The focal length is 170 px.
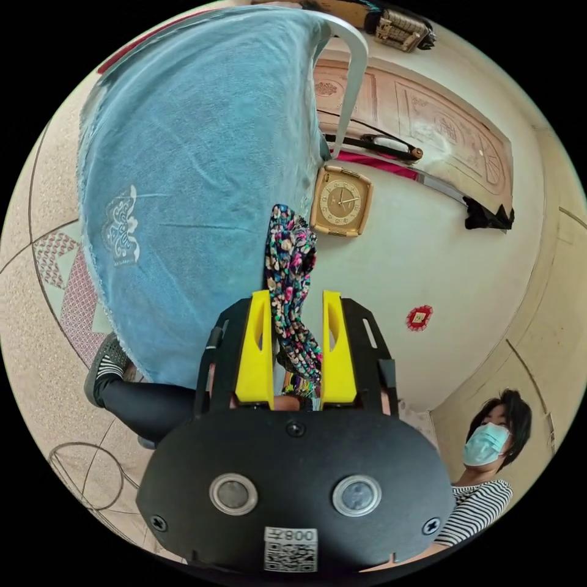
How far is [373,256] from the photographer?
1.137 meters

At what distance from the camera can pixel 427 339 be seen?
1396 millimetres

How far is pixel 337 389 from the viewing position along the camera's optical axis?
0.213 ft

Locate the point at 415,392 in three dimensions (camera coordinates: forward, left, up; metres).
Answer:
(1.771, -1.563, -1.235)

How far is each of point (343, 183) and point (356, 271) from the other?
614mm

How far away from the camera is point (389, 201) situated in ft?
3.113

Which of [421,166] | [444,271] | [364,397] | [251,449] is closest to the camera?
[251,449]

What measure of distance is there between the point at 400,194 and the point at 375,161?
0.274m

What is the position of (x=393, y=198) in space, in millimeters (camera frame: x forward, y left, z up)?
(935, -644, 675)

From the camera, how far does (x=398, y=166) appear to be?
2.678 ft

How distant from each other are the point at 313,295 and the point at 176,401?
1161mm

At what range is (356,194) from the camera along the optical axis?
0.895 m

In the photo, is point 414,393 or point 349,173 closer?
point 349,173

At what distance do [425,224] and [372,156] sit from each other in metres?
0.605

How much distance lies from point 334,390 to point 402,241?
51.65 inches

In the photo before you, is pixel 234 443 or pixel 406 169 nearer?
pixel 234 443

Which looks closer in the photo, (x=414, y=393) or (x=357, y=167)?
(x=357, y=167)

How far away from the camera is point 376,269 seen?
1177mm

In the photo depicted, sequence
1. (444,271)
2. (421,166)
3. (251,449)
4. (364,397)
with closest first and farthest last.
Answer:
(251,449)
(364,397)
(421,166)
(444,271)

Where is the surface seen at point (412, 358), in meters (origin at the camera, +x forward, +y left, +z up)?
(1.525, -1.215, -0.625)

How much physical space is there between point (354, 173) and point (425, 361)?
1916mm

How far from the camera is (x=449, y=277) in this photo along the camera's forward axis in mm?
1100

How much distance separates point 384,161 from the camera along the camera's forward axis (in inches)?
32.07
